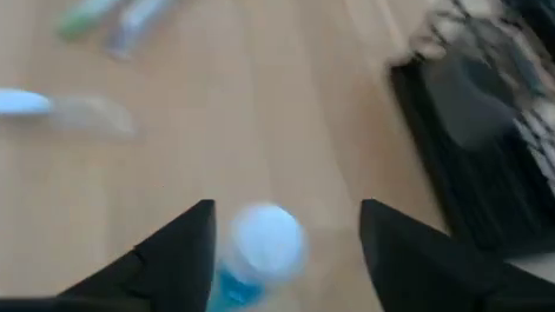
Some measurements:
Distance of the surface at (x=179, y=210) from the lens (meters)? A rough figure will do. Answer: 0.21 m
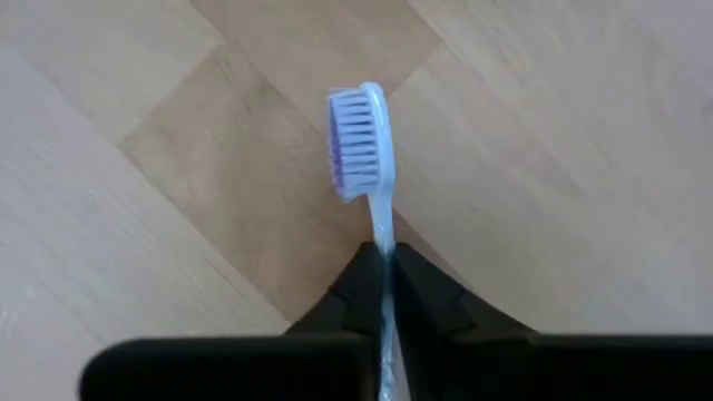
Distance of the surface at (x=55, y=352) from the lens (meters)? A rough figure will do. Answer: 0.11 m
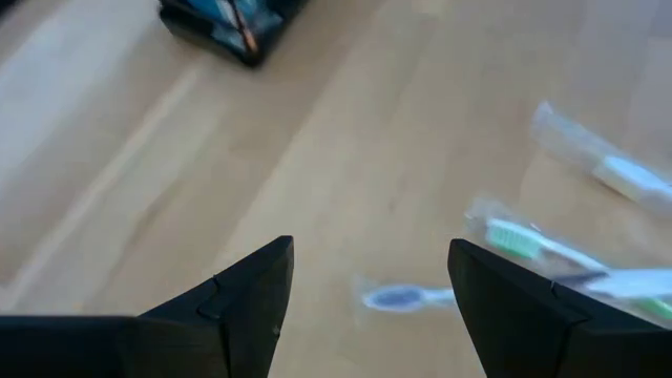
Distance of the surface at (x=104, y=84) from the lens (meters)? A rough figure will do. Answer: 0.23 m
